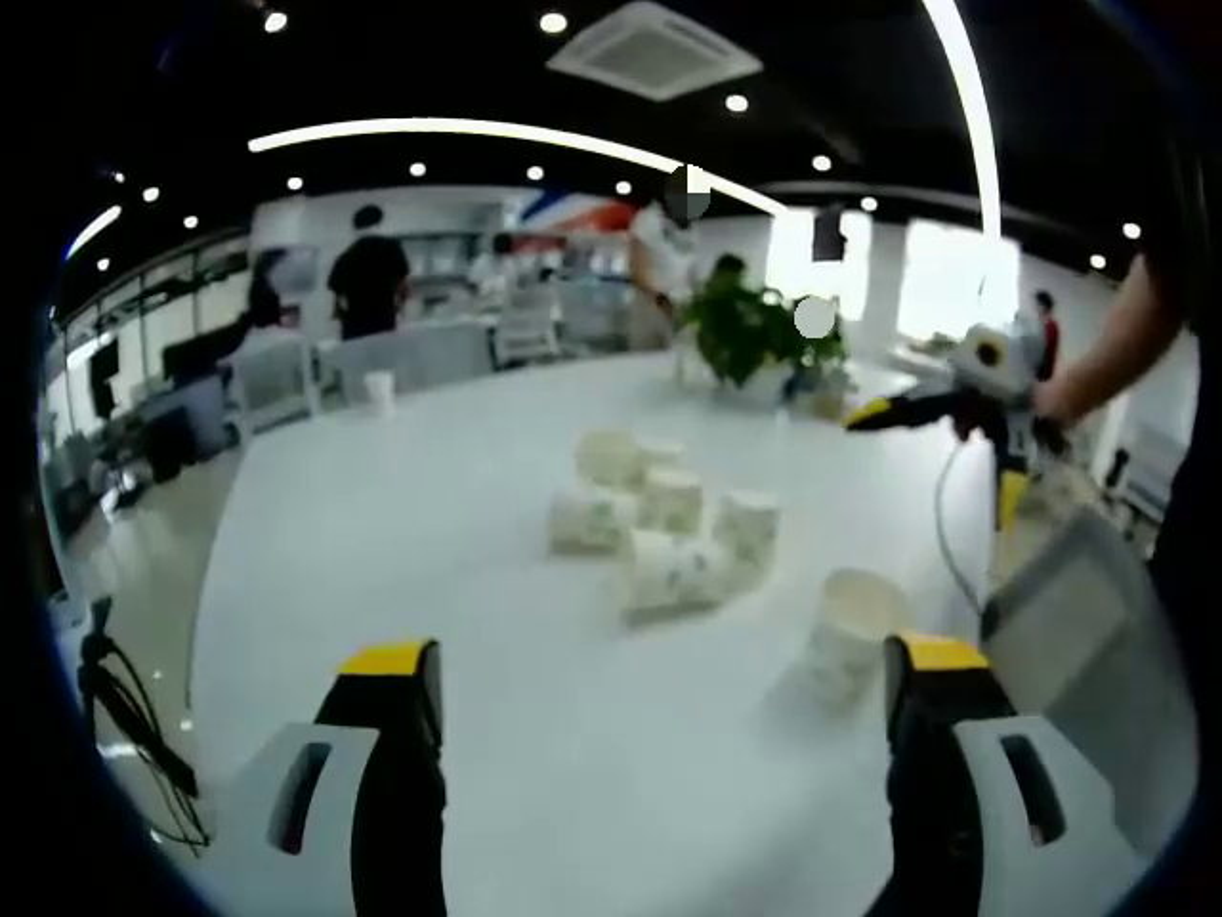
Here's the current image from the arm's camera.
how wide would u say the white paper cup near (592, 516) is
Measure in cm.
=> 8.2 centimetres
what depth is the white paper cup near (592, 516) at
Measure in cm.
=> 38.8 centimetres
